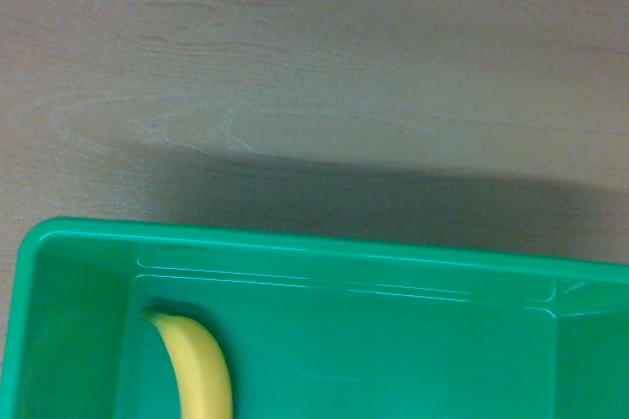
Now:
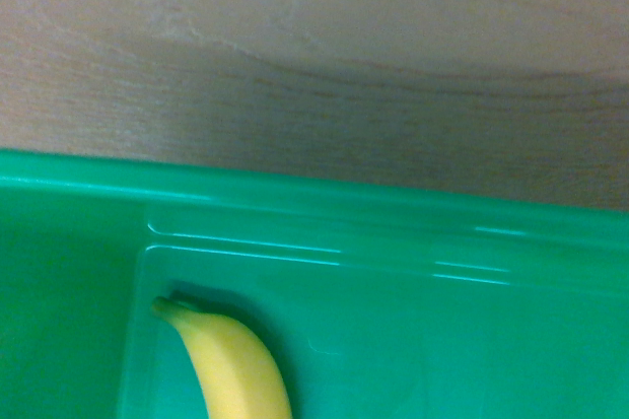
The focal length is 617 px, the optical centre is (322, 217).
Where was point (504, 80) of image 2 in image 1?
[360, 166]
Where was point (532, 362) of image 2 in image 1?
[383, 341]
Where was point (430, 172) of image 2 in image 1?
[317, 224]
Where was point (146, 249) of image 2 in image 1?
[136, 277]
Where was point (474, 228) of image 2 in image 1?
[310, 251]
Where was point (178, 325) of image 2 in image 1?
[157, 323]
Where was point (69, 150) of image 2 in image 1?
[86, 215]
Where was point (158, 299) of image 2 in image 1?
[144, 308]
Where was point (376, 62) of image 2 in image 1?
[282, 156]
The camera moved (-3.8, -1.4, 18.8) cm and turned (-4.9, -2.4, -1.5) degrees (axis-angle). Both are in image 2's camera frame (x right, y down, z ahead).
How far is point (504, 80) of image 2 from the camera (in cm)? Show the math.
In image 1: (360, 166)
Lens distortion: small
With the camera's turn undone = (360, 166) rotated by (4.9, 2.4, 1.5) degrees = (389, 113)
Parallax in x = 389 − 504 = -115 px
Pixels from centre = 389 − 322 = 67 px
Depth = (focal length × move right − pixels from centre × move ahead) ÷ parallax = (617 × (-3.8) − 67 × 18.8) ÷ (-115) = (-2344.6 − 1259.6) ÷ (-115) = -3604.2 ÷ (-115) = 31.3 cm
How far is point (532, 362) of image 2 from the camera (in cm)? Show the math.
In image 1: (383, 341)
Lens distortion: small
With the camera's turn undone = (383, 341) rotated by (4.9, 2.4, 1.5) degrees = (406, 289)
Parallax in x = 406 − 532 = -126 px
Pixels from centre = 406 − 322 = 84 px
Depth = (focal length × move right − pixels from centre × move ahead) ÷ parallax = (617 × (-3.8) − 84 × 18.8) ÷ (-126) = (-2344.6 − 1579.2) ÷ (-126) = -3923.8 ÷ (-126) = 31.1 cm
